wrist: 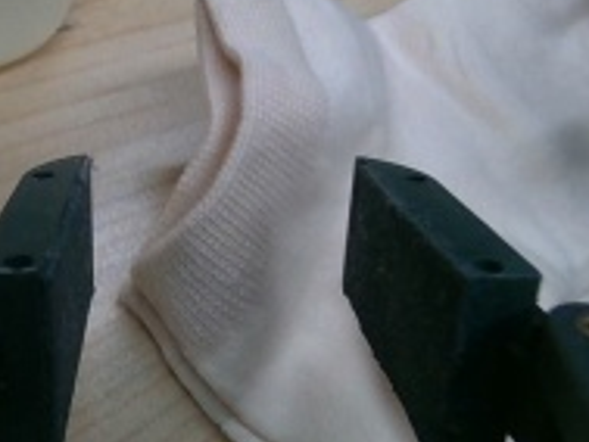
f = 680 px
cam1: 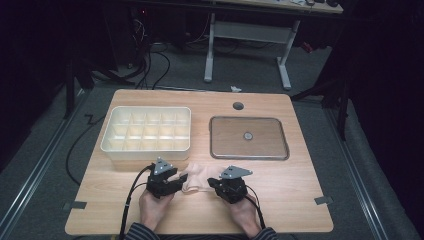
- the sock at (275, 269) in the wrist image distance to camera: 0.125 meters
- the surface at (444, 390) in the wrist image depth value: 0.079 meters
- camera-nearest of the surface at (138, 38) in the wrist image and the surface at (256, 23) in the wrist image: the surface at (256, 23) in the wrist image
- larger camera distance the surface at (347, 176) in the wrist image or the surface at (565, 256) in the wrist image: the surface at (565, 256) in the wrist image
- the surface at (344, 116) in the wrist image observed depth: 0.115 meters
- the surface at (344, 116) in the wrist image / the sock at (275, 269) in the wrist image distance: 0.030 meters
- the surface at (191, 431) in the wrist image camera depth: 0.117 meters
